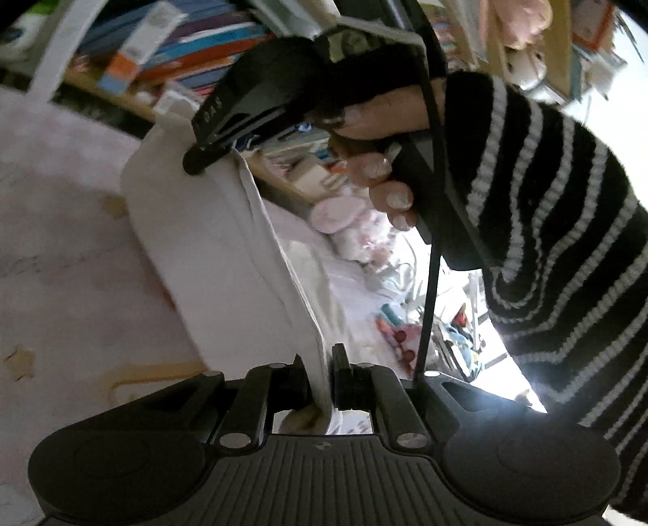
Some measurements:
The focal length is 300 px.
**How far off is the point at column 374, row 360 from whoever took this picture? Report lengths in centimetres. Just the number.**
57.4

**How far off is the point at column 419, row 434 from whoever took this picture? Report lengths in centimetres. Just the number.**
6.1

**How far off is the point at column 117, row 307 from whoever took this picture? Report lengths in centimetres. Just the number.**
21.7

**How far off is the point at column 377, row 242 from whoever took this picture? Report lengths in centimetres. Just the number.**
80.4

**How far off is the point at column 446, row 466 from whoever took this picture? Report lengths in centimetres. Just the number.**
4.9

